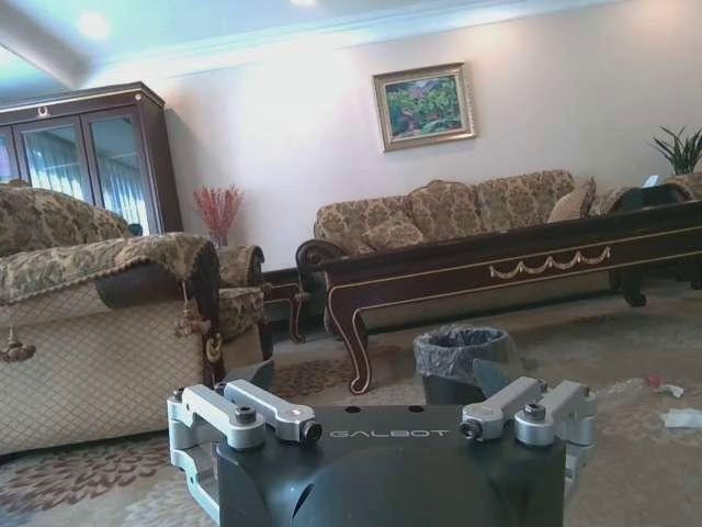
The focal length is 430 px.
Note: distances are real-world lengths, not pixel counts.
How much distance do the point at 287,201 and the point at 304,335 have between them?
1.27 meters

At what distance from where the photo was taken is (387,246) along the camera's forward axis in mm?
2946

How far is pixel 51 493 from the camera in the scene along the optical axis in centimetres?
114.8

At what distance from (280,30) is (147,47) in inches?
43.74

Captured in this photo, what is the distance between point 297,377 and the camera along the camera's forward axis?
198.3 centimetres

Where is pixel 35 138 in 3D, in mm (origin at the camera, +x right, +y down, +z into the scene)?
(-2406, -994, 3243)

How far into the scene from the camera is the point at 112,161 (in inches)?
129.03

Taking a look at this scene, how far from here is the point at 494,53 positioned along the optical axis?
11.912 ft

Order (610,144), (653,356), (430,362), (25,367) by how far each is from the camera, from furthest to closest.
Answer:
(610,144)
(653,356)
(25,367)
(430,362)

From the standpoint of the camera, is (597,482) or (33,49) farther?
(33,49)

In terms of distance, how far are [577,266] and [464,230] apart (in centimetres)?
166.4

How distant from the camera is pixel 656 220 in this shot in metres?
1.58

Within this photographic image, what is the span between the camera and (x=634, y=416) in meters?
1.05

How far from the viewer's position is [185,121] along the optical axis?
363.3 cm

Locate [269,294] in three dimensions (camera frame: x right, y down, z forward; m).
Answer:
(-0.545, 0.161, 2.816)

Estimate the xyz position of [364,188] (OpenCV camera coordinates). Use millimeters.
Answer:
(97, -689, 3651)

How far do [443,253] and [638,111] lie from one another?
3.19m

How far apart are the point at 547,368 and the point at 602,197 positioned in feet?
5.72

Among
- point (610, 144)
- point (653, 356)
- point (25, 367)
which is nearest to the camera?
point (25, 367)

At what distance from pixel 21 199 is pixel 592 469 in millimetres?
1904

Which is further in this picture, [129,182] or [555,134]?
[555,134]

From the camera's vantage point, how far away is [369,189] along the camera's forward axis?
3.65m

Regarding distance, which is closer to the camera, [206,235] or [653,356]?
[653,356]
